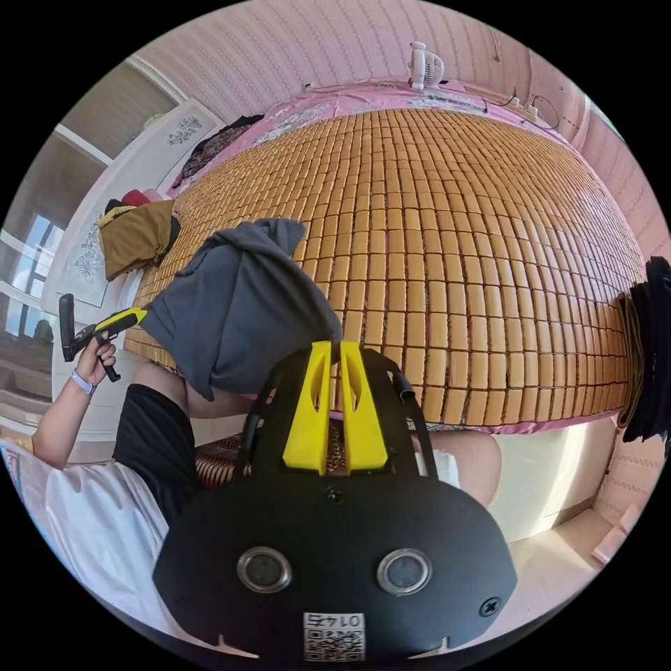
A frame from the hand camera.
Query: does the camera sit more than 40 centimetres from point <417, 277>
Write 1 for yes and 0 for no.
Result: 0
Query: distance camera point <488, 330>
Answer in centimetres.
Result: 18.7 centimetres.
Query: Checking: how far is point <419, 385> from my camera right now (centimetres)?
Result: 20.2 centimetres.
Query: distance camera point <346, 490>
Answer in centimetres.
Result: 4.5 centimetres.
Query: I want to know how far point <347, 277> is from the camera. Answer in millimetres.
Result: 252 millimetres.
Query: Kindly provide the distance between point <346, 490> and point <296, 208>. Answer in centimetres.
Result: 40.9 centimetres.
